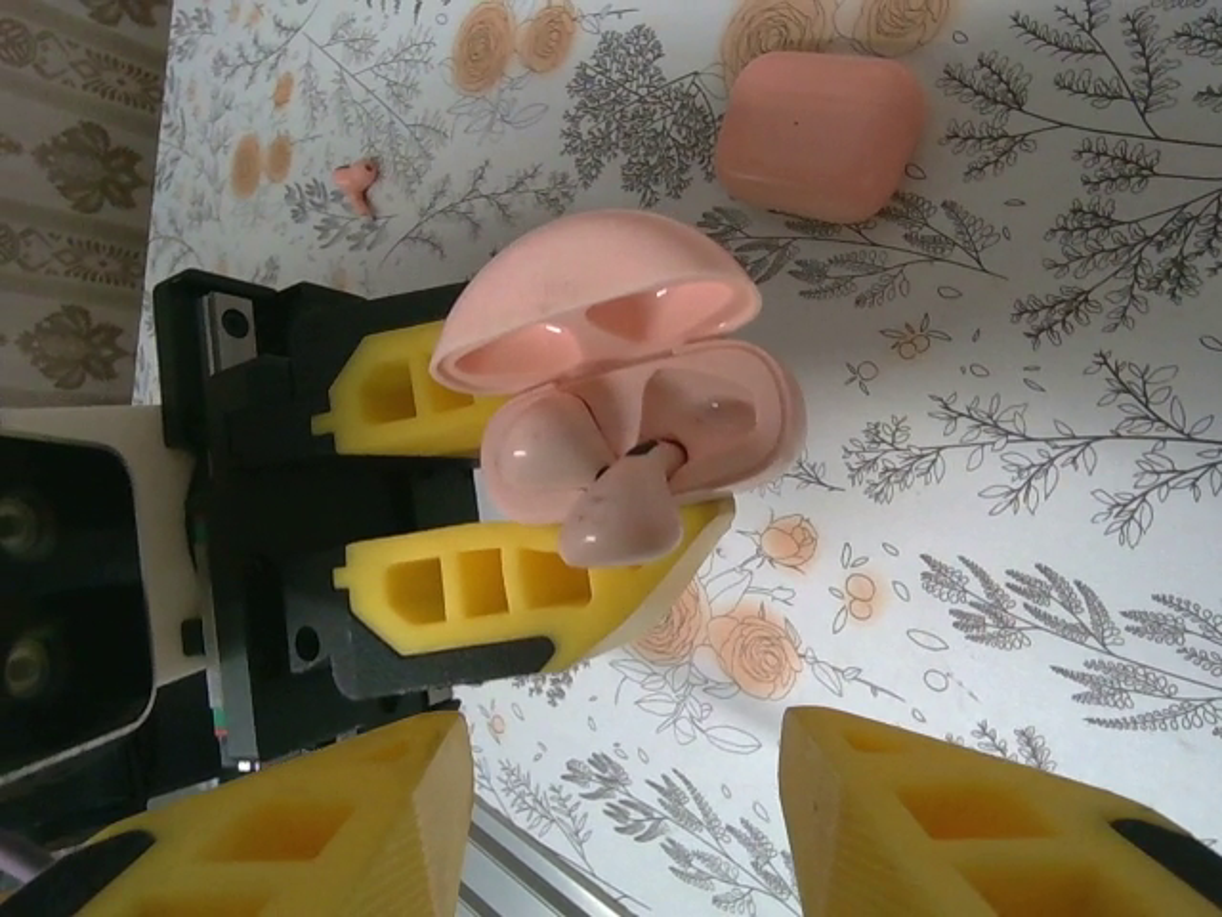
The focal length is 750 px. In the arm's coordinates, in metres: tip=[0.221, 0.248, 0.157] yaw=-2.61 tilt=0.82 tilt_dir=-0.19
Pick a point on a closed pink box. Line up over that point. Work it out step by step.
Closed pink box: at (821, 134)
Going straight down, the gripper lands at: (951, 607)
Offset right in the image: about -0.021 m
Offset up in the image: about 0.133 m
Image right, in the arm's axes = (cos(yaw), sin(yaw)) = (cos(-2.61), sin(-2.61)) = (-0.862, -0.507)
Image up, in the arm's axes = (-sin(yaw), cos(yaw)) = (0.507, -0.862)
Move = offset right * image right + offset up * image up = -0.021 * (-0.862, -0.507) + 0.133 * (0.507, -0.862) = (0.086, -0.104) m
Target = tip + move = (0.221, 0.248) + (0.086, -0.104) = (0.307, 0.144) m
Distance to move = sqrt(0.086^2 + (-0.104)^2) = 0.135 m
Lined up before the move (within 0.02 m)? 0.135 >= 0.02, so no
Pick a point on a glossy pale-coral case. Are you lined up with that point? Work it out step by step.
Glossy pale-coral case: at (726, 409)
Going straight down, the gripper lands at: (951, 607)
Offset right in the image: about 0.006 m (as if seen from straight overhead; perspective puts the point's pixel left of the landing spot)
Offset up in the image: about 0.043 m
Image right, in the arm's axes = (cos(yaw), sin(yaw)) = (cos(-2.61), sin(-2.61)) = (-0.862, -0.507)
Image up, in the arm's axes = (-sin(yaw), cos(yaw)) = (0.507, -0.862)
Move = offset right * image right + offset up * image up = 0.006 * (-0.862, -0.507) + 0.043 * (0.507, -0.862) = (0.017, -0.040) m
Target = tip + move = (0.221, 0.248) + (0.017, -0.040) = (0.238, 0.208) m
Distance to move = sqrt(0.017^2 + (-0.040)^2) = 0.043 m
Lined up (within 0.02 m)? 0.043 >= 0.02, so no
